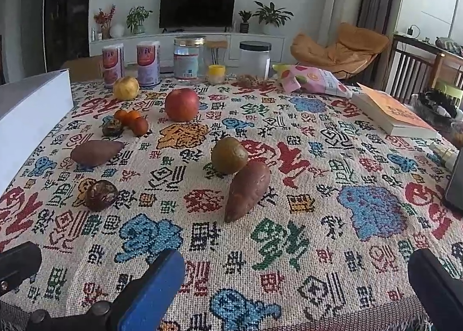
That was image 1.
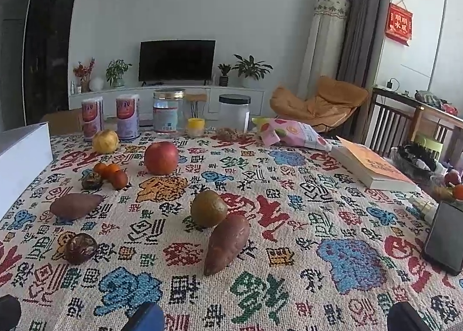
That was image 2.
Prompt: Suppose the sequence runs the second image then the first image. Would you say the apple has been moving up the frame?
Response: yes

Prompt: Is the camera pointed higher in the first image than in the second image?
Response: no

